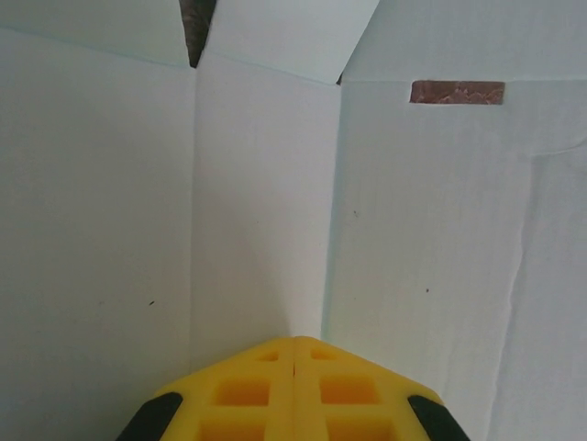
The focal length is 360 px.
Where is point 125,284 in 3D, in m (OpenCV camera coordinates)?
(-0.030, 0.012, 0.066)

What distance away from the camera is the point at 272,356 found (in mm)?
80

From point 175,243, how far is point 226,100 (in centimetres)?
3.1

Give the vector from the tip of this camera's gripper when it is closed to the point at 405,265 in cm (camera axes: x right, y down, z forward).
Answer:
(3.1, -2.2, 0.6)

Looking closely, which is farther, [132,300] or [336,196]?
[336,196]

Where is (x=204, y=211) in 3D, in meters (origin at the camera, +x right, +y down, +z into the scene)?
(-0.018, -0.002, 0.075)

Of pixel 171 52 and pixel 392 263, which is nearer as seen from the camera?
pixel 171 52

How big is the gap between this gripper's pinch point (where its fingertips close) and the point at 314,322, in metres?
0.011

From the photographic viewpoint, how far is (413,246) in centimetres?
9.8

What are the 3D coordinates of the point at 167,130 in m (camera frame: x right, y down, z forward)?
(-0.023, -0.017, 0.068)

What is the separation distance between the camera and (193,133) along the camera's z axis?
7.1 cm

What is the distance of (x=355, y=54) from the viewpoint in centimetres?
9.3

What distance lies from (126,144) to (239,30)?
33 mm

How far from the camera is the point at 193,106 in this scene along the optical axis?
0.232 feet

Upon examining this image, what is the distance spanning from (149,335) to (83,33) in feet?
0.177

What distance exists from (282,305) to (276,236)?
0.018 meters

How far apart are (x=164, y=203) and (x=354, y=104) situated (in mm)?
57

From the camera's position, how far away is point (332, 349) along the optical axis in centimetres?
8.2

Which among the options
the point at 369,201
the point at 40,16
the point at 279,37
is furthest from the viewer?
the point at 369,201

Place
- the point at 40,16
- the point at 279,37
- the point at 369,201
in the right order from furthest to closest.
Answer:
the point at 369,201 > the point at 279,37 > the point at 40,16

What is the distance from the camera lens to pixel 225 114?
7.5 cm

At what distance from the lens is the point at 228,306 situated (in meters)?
0.081

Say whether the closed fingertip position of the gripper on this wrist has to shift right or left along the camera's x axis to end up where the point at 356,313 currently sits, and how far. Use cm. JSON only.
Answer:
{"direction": "right", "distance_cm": 1.8}

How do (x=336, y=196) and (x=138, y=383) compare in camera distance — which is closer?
(x=138, y=383)

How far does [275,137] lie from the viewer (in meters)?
0.084
